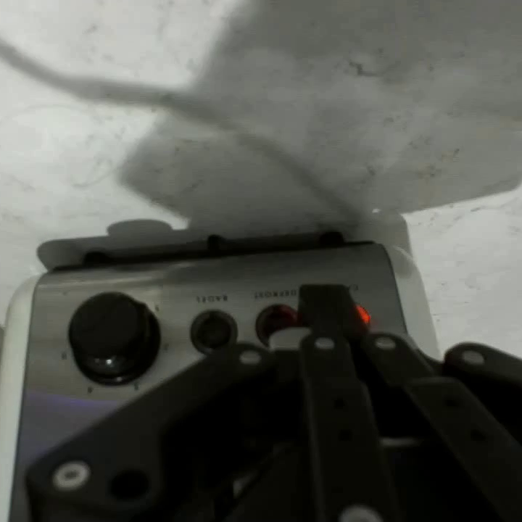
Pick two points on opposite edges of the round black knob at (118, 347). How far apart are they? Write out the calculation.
Physical span ≈ 3.1 cm
Opposite edges: (95, 295), (133, 379)
Span in the image = √((133 − 95)² + (379 − 295)²) = 92 px
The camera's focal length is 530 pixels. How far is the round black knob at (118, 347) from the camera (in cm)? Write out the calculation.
Depth = focal length × physical span ÷ span in the image = 530 × 3.1 ÷ 92 = 17.9 cm
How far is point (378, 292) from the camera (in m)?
0.19
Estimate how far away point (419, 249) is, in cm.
25.2
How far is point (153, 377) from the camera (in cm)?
18.2
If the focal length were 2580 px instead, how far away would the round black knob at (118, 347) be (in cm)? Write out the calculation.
Depth = focal length × physical span ÷ span in the image = 2580 × 3.1 ÷ 92 = 86.9 cm
